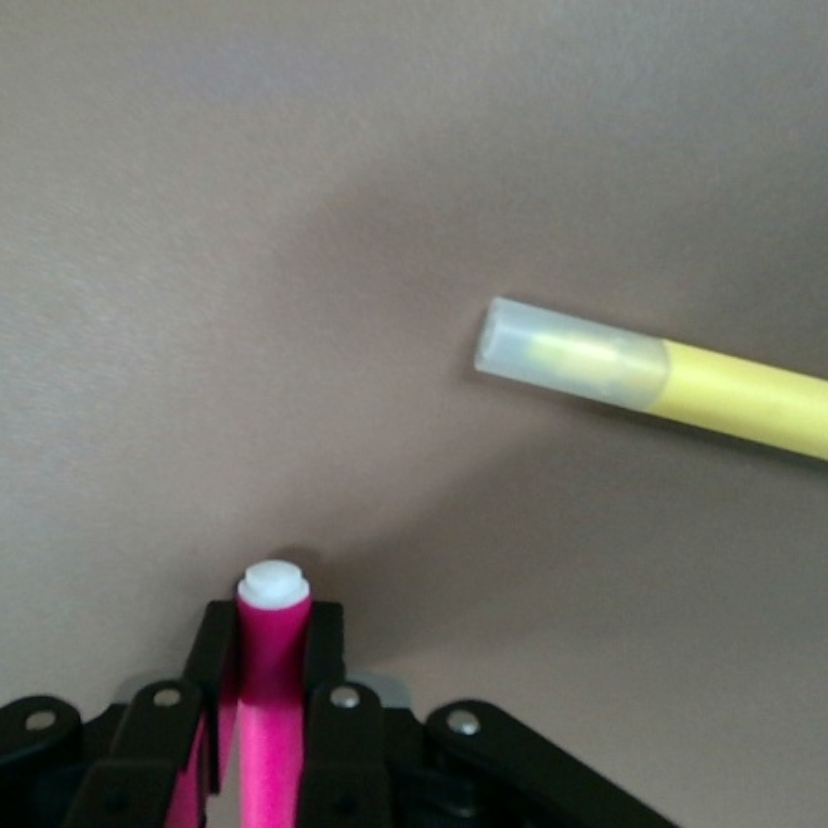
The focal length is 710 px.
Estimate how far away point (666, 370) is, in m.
0.14
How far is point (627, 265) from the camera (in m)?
0.15
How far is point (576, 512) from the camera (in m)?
0.16
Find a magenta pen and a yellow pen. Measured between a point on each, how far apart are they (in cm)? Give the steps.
Magenta pen: at (273, 682), depth: about 15.0 cm
Yellow pen: at (706, 384), depth: about 14.4 cm
Gap in the image plane: about 11.0 cm
Depth gap = 15.0 - 14.4 = 0.6 cm
Total distance = sqrt(gap in the image plane^2 + depth gap^2) = sqrt(11.0^2 + 0.6^2) = 11.0 cm
